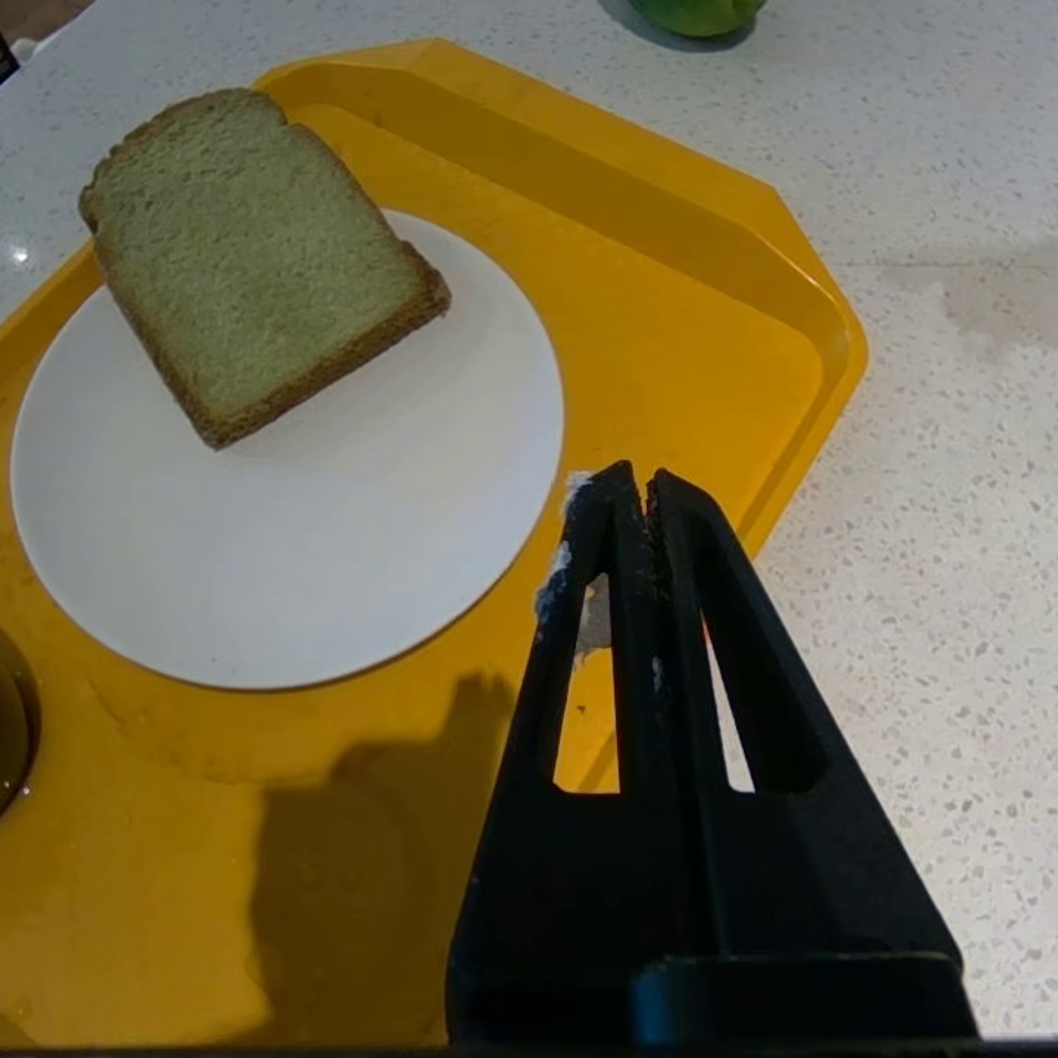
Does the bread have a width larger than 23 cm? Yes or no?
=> No.
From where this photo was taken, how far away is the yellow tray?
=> In camera coordinates, the yellow tray has a depth of 39.7 cm.
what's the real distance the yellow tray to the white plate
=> From the yellow tray to the white plate it is 18.3 cm.
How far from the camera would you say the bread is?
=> The z-distance from the camera to the bread is 35.9 cm.
